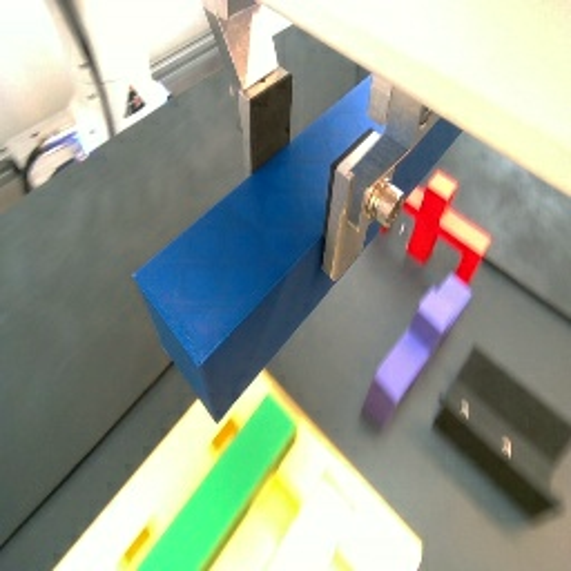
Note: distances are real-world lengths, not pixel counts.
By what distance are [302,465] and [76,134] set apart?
1.717 feet

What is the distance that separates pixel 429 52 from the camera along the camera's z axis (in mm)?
61

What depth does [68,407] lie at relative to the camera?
37.5 centimetres

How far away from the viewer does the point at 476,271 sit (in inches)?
20.74

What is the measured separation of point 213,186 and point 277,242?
34.6 centimetres

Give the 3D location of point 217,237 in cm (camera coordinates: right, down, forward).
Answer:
(-2.6, -1.6, 14.6)

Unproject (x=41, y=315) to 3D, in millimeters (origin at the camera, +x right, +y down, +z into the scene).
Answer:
(-247, 22, 360)

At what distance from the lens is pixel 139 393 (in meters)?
0.417

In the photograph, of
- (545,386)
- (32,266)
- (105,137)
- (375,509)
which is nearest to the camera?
(375,509)

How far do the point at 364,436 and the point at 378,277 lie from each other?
186 millimetres

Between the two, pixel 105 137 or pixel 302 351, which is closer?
pixel 302 351

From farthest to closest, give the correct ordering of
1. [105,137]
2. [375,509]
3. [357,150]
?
[105,137] → [375,509] → [357,150]

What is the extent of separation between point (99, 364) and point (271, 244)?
1.070ft

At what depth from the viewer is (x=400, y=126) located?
11.3cm

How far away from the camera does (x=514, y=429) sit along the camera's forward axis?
40.5 centimetres

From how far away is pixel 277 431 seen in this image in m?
0.327

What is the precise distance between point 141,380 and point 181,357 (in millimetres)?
314

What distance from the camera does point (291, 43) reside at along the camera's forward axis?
53.0 cm

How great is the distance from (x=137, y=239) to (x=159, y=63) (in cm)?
59.9

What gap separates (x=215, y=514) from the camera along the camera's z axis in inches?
11.55

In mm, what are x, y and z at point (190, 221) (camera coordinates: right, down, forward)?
(-114, -64, 452)

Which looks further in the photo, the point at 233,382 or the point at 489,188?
the point at 489,188

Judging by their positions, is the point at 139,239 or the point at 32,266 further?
the point at 139,239
